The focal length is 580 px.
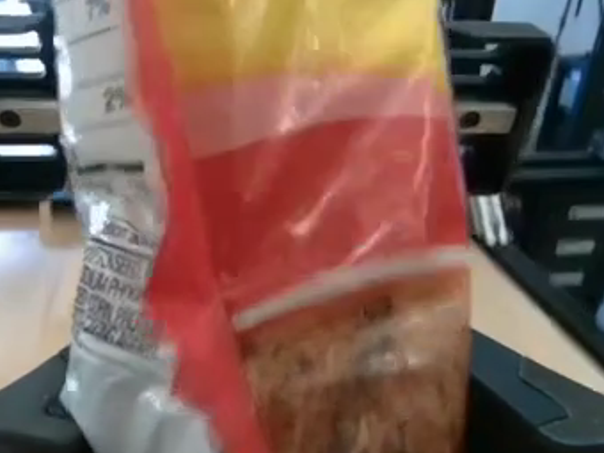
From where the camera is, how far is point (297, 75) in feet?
0.20

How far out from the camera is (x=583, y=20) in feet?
10.14

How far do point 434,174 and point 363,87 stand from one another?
0.01 metres

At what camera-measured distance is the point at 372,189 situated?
0.06m

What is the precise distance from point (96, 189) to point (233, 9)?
0.075 ft

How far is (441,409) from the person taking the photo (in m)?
0.07

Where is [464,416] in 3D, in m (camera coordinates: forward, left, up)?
(0.072, -0.019, -0.022)

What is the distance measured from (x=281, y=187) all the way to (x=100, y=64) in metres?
0.02

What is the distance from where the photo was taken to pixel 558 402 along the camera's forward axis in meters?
0.07

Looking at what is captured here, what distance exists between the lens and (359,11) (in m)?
0.06

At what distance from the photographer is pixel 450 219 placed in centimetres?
6.7

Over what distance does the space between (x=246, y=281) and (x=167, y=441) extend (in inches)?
0.68

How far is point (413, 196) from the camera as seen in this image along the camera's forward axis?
65mm

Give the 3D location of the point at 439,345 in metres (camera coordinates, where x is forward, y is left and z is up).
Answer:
(0.066, -0.015, -0.013)

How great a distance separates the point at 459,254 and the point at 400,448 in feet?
0.07

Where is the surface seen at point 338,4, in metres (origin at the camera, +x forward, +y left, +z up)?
(0.061, -0.004, 0.024)

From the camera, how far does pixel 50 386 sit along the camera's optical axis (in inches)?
2.48

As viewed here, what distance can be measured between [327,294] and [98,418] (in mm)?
27
